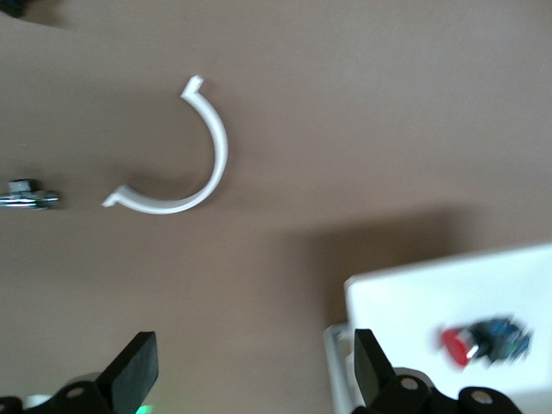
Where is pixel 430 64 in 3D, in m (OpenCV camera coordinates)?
(0.179, -0.173, 0.390)

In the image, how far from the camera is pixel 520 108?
0.414m

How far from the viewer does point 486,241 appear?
1.592 ft

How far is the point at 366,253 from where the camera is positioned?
0.484m

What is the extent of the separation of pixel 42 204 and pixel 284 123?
0.320 metres

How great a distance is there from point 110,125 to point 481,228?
515 mm

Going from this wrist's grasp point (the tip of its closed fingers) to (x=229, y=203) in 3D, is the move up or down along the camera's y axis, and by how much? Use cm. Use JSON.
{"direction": "up", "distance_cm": 7.1}

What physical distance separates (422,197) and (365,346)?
367 millimetres

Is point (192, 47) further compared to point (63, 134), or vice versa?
point (63, 134)

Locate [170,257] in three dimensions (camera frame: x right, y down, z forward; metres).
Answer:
(-0.152, 0.066, 0.469)

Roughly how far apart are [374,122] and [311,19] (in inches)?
5.46

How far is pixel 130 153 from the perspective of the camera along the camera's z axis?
0.411m

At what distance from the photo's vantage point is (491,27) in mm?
379

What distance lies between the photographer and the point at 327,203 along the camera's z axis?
45.1 centimetres

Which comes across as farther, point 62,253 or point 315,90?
point 62,253

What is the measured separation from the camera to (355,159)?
429 millimetres

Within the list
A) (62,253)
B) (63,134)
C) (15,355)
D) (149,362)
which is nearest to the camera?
(149,362)

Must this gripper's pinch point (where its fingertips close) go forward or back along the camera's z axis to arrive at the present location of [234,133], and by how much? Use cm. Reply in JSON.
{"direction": "forward", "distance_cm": 24.5}

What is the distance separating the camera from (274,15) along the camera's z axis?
0.363 metres

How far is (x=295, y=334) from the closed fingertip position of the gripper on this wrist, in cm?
39.6

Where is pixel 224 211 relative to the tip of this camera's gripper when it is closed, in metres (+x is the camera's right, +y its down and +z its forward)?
(-0.062, -0.061, 0.283)

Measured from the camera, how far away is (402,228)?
47.1cm

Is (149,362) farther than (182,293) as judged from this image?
No

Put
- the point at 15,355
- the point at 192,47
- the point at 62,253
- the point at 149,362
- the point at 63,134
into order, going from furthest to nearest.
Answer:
the point at 15,355 → the point at 62,253 → the point at 63,134 → the point at 192,47 → the point at 149,362

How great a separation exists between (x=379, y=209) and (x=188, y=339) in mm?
356

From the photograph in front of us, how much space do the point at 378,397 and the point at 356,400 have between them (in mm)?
353

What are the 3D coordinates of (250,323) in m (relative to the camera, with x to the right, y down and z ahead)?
(-0.044, 0.177, 0.522)
